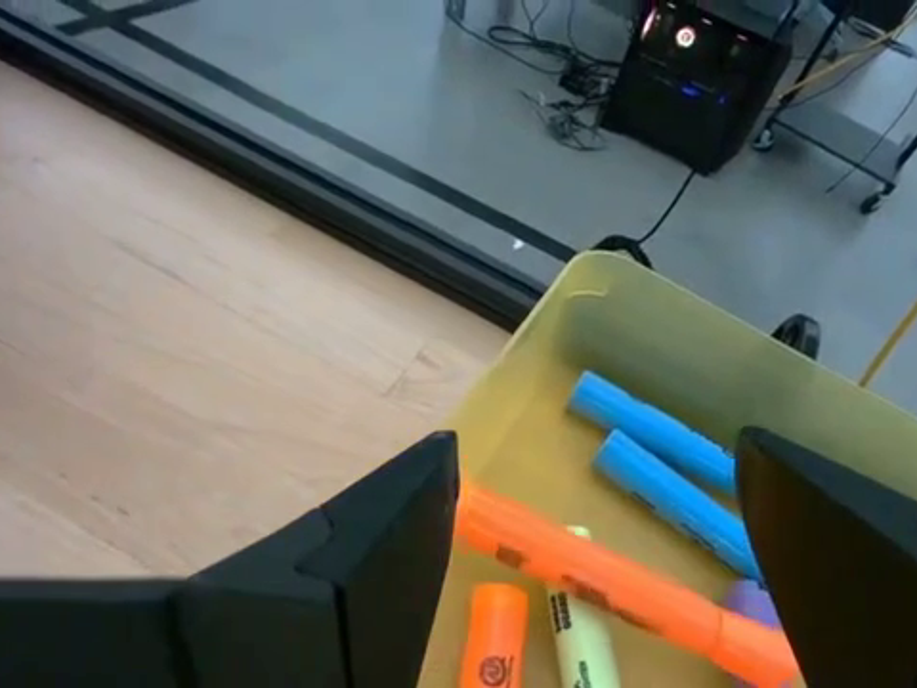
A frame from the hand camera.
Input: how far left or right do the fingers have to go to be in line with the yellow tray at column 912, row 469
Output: 13.7 cm to the right
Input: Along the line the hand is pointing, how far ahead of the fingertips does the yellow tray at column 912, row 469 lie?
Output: 11.1 cm
